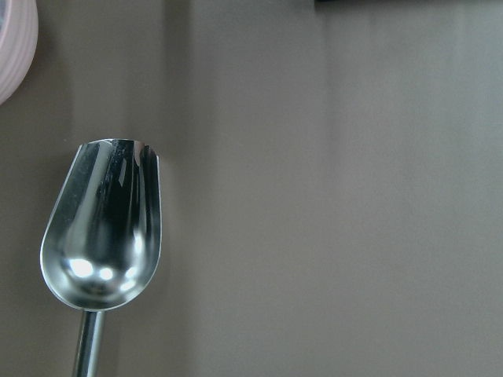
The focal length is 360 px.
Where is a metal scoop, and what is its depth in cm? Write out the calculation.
Pixel: (100, 250)
Endpoints: (43, 238), (153, 274)
Apparent size = √((153 - 43)² + (274 - 238)²) = 116 px
Real size ≈ 9.6 cm
Distance from the camera = focal length × real size / apparent size = 360 × 9.6 / 116 = 29.8 cm
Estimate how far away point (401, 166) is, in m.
0.345
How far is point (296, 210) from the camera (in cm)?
34.4
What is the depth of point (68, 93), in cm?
33.8
